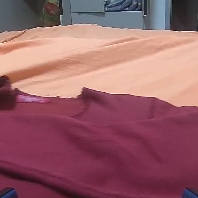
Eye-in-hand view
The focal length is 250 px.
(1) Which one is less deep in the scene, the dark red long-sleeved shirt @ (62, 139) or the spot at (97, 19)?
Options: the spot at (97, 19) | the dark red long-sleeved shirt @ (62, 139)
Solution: the dark red long-sleeved shirt @ (62, 139)
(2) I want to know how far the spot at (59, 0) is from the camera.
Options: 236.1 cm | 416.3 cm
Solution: 236.1 cm
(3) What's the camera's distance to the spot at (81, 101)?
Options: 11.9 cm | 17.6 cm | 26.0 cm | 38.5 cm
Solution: 38.5 cm
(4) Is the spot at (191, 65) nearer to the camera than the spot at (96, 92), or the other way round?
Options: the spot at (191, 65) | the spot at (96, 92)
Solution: the spot at (96, 92)
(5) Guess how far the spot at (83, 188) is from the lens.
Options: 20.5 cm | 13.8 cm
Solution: 20.5 cm
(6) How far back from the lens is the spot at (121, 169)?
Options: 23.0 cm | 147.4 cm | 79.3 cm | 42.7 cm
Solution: 23.0 cm
